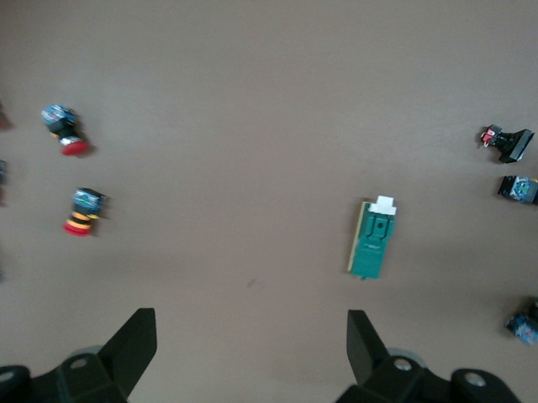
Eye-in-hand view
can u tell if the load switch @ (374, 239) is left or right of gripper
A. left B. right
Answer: B. right
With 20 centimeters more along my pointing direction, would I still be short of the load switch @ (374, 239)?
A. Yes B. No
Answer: A. Yes
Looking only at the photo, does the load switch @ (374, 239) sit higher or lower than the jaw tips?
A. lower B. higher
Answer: B. higher
